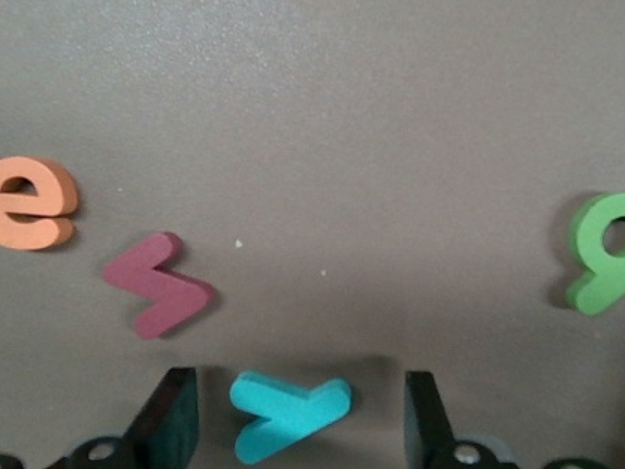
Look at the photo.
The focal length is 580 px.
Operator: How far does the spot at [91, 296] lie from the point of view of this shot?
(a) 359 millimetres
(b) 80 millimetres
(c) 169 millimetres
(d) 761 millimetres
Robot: c
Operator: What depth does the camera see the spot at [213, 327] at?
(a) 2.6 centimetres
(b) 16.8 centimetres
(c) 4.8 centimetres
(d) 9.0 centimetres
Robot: b
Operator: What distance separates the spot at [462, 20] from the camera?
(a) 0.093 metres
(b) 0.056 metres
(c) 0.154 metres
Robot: c
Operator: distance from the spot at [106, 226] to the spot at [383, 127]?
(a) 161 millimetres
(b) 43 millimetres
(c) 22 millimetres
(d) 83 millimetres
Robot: d
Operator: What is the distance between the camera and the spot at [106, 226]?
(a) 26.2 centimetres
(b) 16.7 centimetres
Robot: b
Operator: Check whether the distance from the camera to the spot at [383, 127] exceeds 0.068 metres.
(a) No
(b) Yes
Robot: b
